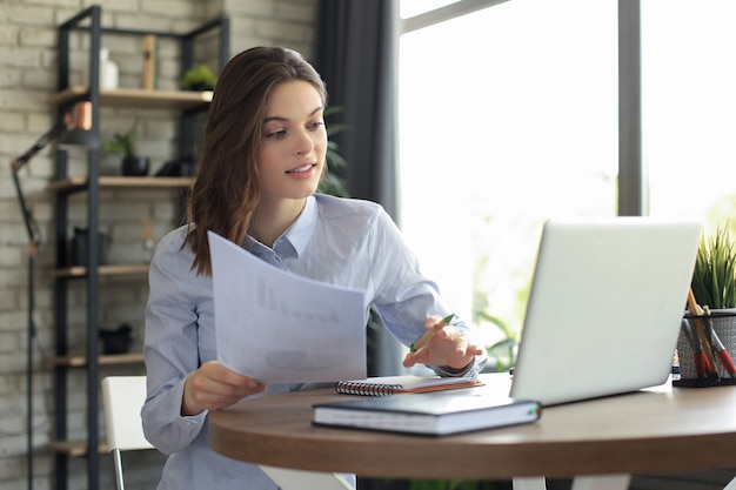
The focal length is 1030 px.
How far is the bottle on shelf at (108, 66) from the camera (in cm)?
427.3
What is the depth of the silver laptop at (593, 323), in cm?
130.8
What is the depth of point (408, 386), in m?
1.541
